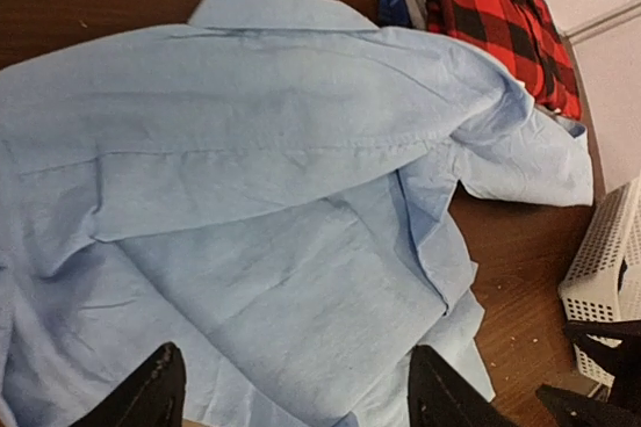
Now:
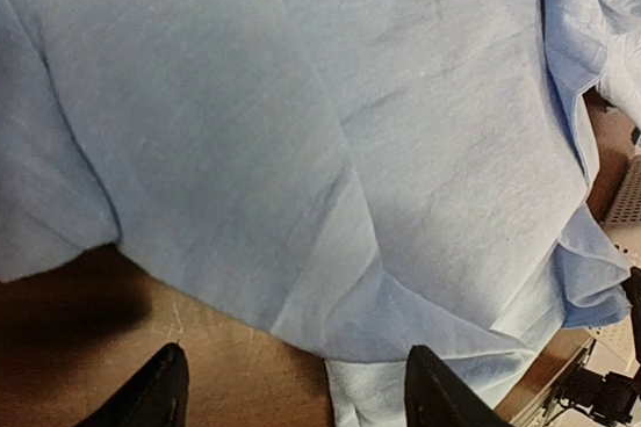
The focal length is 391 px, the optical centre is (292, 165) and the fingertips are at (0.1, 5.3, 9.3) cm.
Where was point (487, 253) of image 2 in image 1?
[334, 379]
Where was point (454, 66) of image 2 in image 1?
[292, 274]
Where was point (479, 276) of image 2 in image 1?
[328, 394]
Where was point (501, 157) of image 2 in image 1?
[339, 318]
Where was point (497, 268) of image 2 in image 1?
[344, 387]
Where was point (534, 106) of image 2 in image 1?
[370, 273]
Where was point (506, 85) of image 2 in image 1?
[340, 269]
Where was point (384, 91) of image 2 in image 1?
[242, 305]
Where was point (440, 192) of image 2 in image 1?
[294, 349]
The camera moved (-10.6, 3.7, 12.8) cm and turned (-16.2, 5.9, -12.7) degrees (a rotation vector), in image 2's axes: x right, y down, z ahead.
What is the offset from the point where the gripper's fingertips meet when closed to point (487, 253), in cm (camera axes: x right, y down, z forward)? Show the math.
In image 1: (334, 379)
Lens distortion: too large to triangulate
Depth by eye ≈ 15.8 cm
Right of the camera ≈ 8.8 cm
Down from the camera ≈ 4.0 cm
Offset = (right, down, depth) - fingertips = (8.8, 4.0, 15.8) - (0.1, 5.3, 9.3) = (8.7, -1.3, 6.5) cm
Between the fingers? no
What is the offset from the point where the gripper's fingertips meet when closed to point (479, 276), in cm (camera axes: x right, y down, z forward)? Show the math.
In image 1: (328, 394)
Lens distortion: too large to triangulate
Depth by eye ≈ 15.6 cm
Right of the camera ≈ 8.3 cm
Down from the camera ≈ 5.0 cm
Offset = (right, down, depth) - fingertips = (8.3, 5.0, 15.6) - (0.1, 5.3, 9.3) = (8.2, -0.3, 6.3) cm
Between the fingers? no
